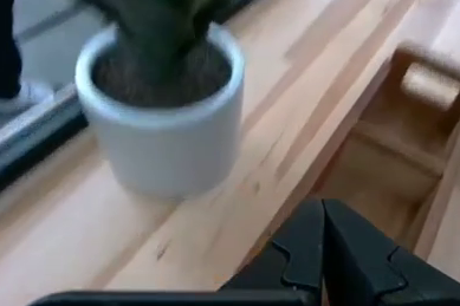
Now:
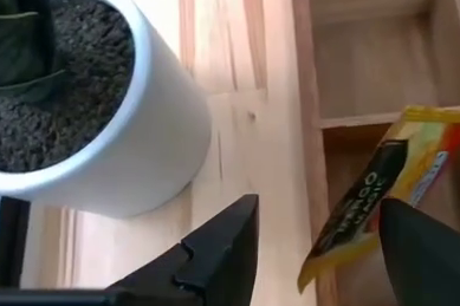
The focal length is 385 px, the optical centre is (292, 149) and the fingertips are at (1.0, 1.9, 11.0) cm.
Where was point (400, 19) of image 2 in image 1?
[397, 197]
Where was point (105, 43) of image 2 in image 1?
[210, 77]
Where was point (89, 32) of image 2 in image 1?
[207, 67]
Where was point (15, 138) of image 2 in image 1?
[120, 85]
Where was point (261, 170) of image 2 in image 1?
[235, 225]
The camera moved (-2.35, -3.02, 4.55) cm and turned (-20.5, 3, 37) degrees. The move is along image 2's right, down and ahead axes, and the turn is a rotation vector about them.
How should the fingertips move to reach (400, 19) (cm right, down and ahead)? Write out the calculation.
In image 1: (397, 197)
Lens distortion: small
Without the rotation = (397, 197) rotated by (20.5, -3, -37) degrees = (345, -3)
Parallax in x = 345 − 400 = -55 px
Pixels from centre = 345 − 292 = 53 px
Depth = (focal length × move right − pixels from centre × move ahead) / parallax = (385 × (-2.35) − 53 × 4.55) / (-55) = (-904.75 − 241.15) / (-55) = -1145.9 / (-55) = 20.8 cm
Right of the camera = (x − centre x) × depth / focal length = (400 − 292) × 20.8 / 385 = 5.8 cm
Down from the camera = (y − centre y) × depth / focal length = (19 − 149) × 20.8 / 385 = -7.0 cm
From the fingertips = (right, down, depth) − fingertips = (5.8, -7.0, 20.8) − (1.0, 1.9, 11.0) = (4.8, -8.9, 9.8) cm
Would the fingertips close on that exact spot? no
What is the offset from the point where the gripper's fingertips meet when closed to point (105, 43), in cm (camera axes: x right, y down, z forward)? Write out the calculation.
In image 1: (210, 77)
Lens distortion: small
Without the rotation = (210, 77) rotated by (20.5, -3, -37) degrees = (102, 10)
Parallax in y = 10 − 43 = -33 px
Pixels from centre = 10 − 149 = -139 px
Depth = (focal length × move down − pixels from centre × move ahead) / parallax = (385 × (-3.02) − (-139) × 4.55) / (-33) = (-1162.7 − (-632.45)) / (-33) = -530.25 / (-33) = 16.1 cm
Right of the camera = (x − centre x) × depth / focal length = (105 − 292) × 16.1 / 385 = -7.8 cm
Down from the camera = (y − centre y) × depth / focal length = (43 − 149) × 16.1 / 385 = -4.4 cm
From the fingertips = (right, down, depth) − fingertips = (-7.8, -4.4, 16.1) − (1.0, 1.9, 11.0) = (-8.8, -6.3, 5.1) cm
Would the fingertips close on that exact spot? no
